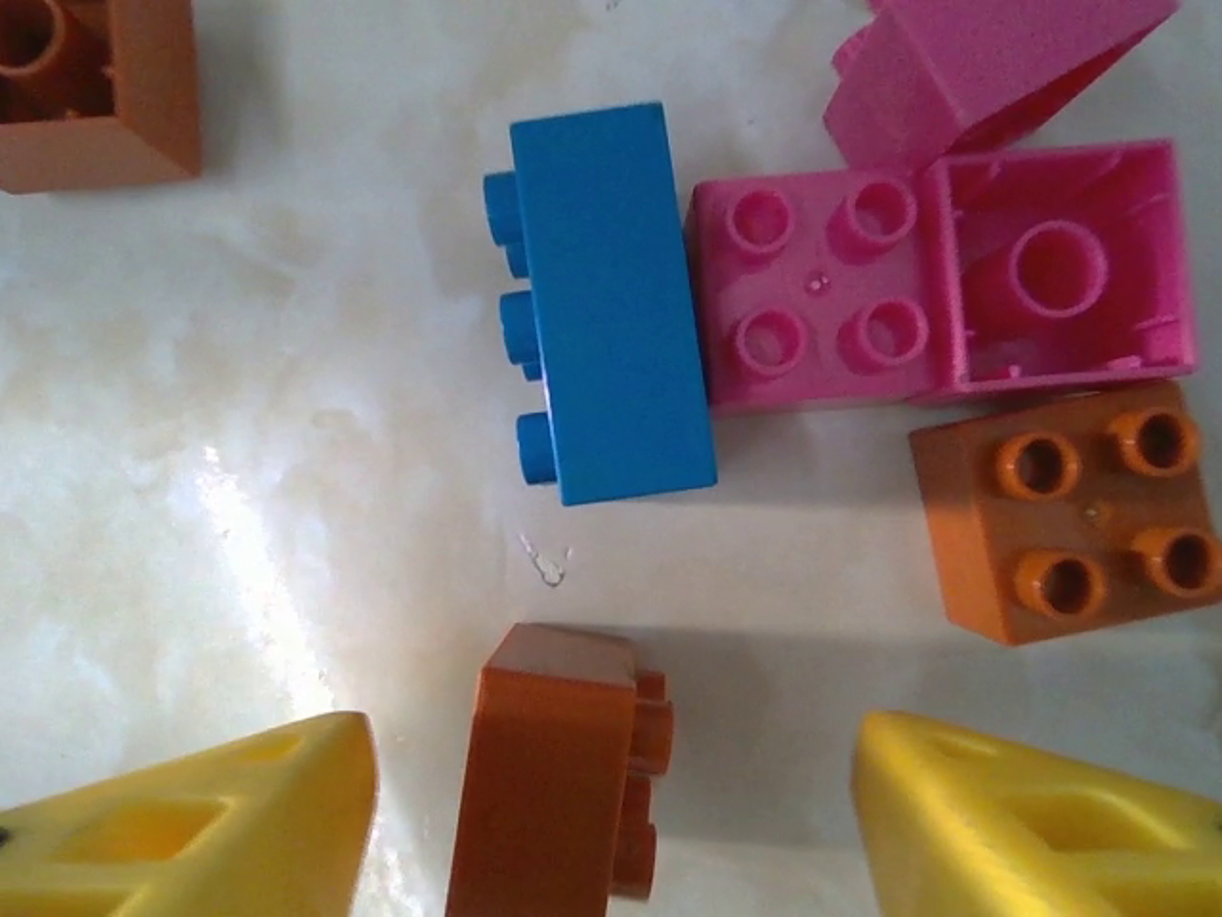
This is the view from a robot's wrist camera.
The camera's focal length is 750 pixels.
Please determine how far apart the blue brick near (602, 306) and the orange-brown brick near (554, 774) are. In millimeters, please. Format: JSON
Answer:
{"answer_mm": 56}
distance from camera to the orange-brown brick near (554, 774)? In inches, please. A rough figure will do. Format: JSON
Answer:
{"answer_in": 4}
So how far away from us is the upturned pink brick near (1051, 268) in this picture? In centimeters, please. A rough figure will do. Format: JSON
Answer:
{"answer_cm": 10}
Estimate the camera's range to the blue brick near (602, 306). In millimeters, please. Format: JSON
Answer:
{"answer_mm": 91}
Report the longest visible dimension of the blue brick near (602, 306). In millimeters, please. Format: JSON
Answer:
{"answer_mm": 47}
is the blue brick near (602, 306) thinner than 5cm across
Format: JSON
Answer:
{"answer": true}
